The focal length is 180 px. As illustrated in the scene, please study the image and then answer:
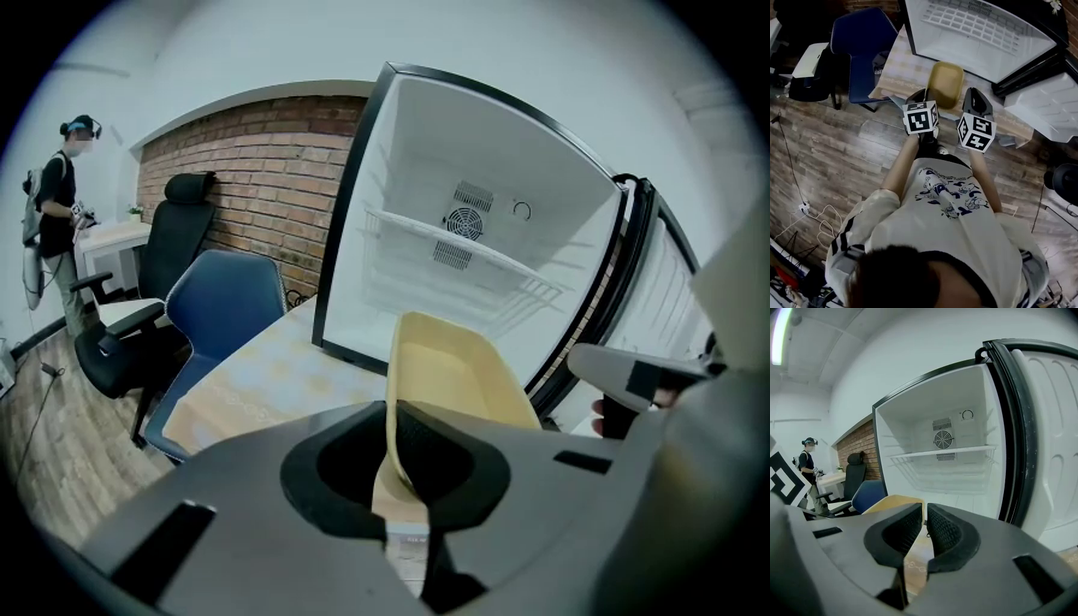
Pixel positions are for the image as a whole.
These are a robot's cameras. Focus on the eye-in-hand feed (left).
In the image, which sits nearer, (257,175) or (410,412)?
(410,412)

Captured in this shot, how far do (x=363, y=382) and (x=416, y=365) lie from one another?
16.4 centimetres

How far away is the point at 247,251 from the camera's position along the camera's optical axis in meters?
0.73

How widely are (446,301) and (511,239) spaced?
22.7cm

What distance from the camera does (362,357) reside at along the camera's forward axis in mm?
312

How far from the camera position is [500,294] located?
1.414 ft

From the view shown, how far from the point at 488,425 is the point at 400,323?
0.374 ft

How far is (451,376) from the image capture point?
177 mm

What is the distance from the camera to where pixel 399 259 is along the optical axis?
444 mm

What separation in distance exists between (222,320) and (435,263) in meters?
0.69

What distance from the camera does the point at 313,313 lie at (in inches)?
17.73

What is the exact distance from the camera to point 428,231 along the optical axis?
0.850ft

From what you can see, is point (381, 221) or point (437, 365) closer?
point (437, 365)

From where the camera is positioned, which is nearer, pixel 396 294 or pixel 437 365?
pixel 437 365

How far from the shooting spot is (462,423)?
7.4 centimetres

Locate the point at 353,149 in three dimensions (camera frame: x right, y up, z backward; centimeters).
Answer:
(-4.4, 20.7, -18.8)

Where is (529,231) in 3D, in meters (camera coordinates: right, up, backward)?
(0.349, 0.191, -0.356)

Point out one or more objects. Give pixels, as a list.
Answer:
- person (54,204)
- black office chair (128,319)
